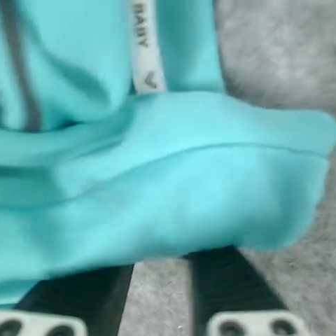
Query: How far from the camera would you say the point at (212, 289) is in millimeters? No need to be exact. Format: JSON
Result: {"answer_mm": 88}
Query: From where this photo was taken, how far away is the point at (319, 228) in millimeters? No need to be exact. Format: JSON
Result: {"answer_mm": 124}
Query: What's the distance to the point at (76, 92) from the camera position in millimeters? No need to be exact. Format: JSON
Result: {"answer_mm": 98}
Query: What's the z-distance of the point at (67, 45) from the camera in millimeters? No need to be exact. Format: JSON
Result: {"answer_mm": 93}
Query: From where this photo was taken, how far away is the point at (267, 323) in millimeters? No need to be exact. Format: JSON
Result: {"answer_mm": 73}
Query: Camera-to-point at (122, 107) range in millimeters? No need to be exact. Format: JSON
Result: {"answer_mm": 99}
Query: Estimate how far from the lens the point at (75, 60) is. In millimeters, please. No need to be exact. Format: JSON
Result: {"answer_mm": 94}
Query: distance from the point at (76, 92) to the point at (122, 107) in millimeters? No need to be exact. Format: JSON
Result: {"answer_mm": 15}
